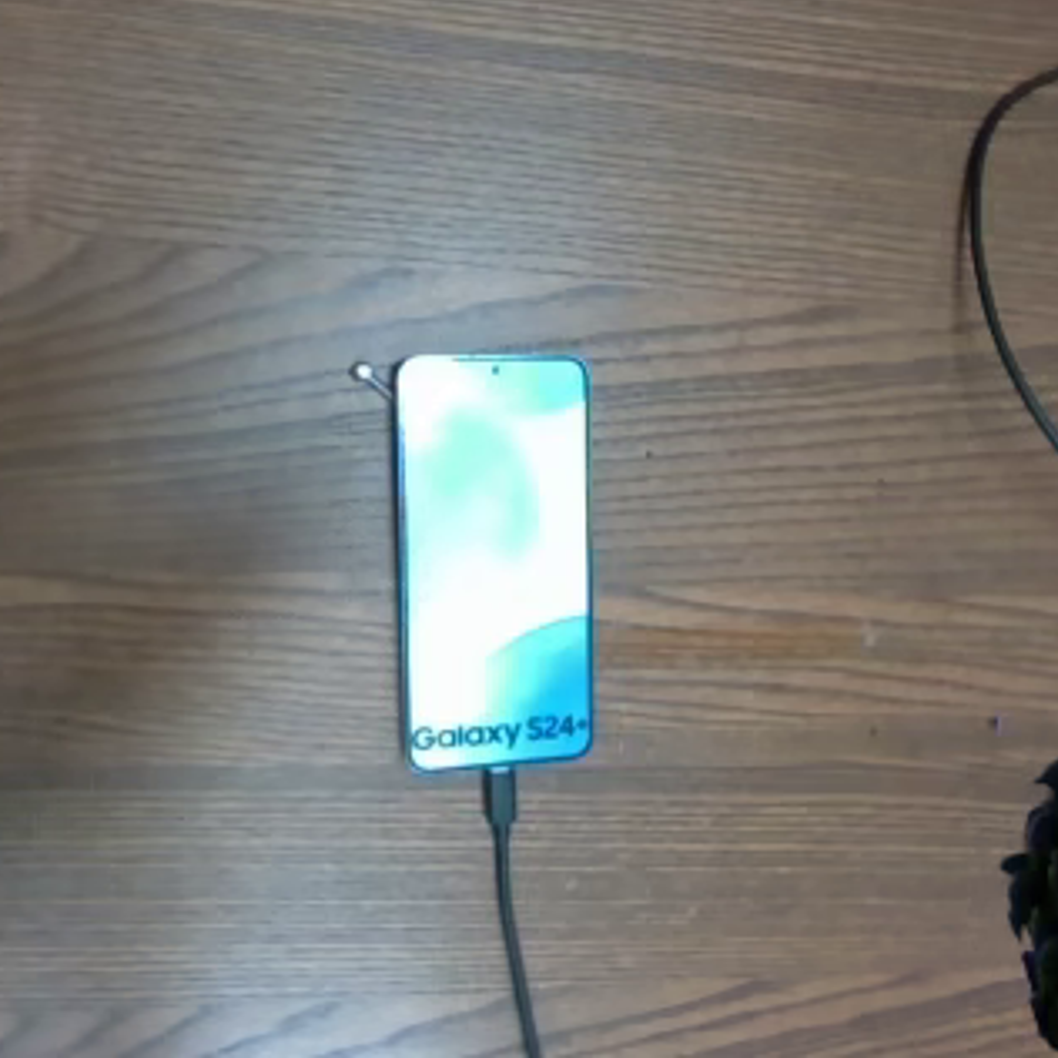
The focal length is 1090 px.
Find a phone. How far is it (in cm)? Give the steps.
Pixel: (487, 406)
Edges: (490, 355), (497, 763)
Apparent span = sqrt((497 - 490)^2 + (763 - 355)^2) = 408 px
True span: about 15.6 cm
Distance from the camera = focal length * true span / apparent span = 1090 * 15.6 / 408 = 41.7 cm
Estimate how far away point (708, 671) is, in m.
0.445
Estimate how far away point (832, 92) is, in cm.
44.9
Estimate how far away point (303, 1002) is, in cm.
41.5
